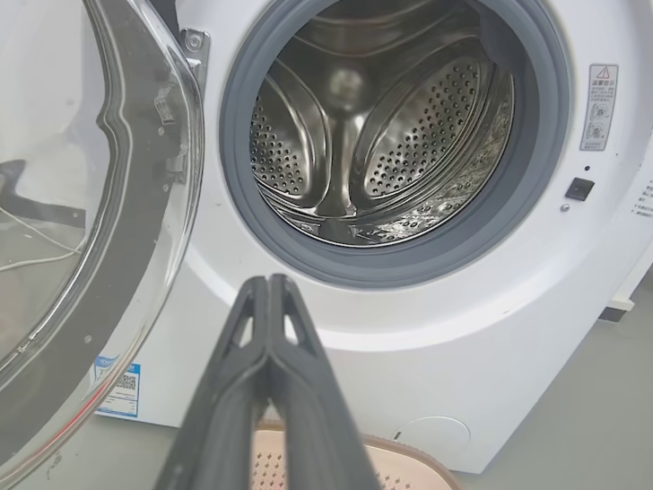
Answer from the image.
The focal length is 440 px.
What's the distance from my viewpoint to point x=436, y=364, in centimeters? about 57.9cm
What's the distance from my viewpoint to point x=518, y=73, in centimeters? about 44.9cm
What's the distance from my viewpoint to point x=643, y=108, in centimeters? about 44.8cm
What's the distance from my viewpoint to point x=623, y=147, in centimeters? about 47.2cm
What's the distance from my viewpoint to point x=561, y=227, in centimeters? about 51.4cm
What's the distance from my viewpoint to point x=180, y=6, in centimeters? about 38.2cm
